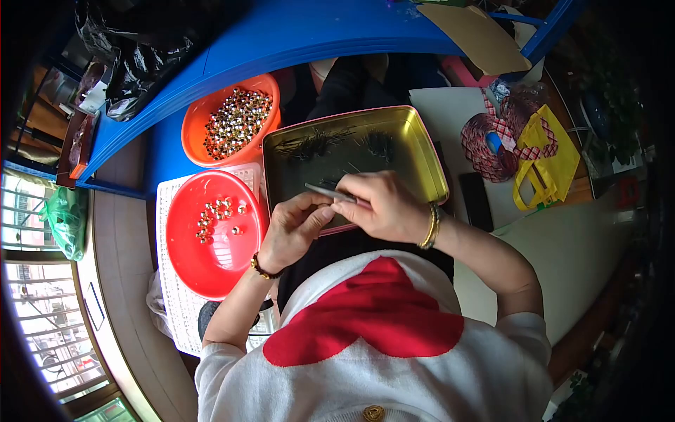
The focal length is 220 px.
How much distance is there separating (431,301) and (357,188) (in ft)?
0.549

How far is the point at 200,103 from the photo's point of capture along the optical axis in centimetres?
59.8

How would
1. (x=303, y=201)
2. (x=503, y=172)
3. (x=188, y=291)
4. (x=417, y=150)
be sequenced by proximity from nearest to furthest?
(x=303, y=201), (x=417, y=150), (x=503, y=172), (x=188, y=291)

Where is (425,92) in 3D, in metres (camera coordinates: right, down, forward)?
(0.281, -0.358, 0.532)

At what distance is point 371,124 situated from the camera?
1.359 ft

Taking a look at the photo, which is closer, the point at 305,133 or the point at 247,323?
the point at 247,323

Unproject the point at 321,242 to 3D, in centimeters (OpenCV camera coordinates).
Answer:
(-1.8, 5.0, 35.3)

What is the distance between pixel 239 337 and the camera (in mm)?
259

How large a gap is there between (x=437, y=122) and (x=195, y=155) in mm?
744

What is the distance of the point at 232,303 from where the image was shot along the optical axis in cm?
25.4

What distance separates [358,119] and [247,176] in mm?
362

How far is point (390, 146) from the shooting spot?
0.392 meters

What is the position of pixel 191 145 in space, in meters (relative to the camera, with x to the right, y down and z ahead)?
(-0.466, -0.221, 0.580)

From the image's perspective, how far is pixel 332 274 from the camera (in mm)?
289

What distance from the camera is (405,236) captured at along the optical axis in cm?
21.7

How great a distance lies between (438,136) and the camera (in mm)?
517

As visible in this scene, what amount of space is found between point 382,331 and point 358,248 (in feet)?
0.525

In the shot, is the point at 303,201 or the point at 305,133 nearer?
the point at 303,201

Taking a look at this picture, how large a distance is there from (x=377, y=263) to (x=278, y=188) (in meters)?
0.229

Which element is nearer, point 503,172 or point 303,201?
point 303,201

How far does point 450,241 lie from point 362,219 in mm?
103

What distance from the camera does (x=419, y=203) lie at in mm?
225

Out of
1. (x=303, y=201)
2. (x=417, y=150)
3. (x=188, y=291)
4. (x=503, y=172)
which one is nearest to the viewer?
(x=303, y=201)
